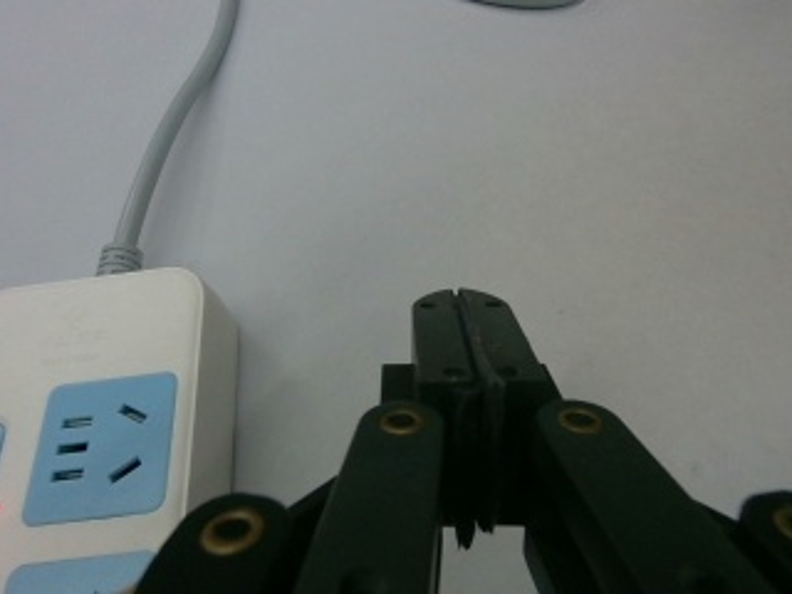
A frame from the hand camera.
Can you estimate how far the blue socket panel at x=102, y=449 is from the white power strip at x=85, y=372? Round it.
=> ~1 inch.
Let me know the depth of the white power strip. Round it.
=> ~6 inches.
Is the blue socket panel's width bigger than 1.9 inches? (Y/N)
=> N.
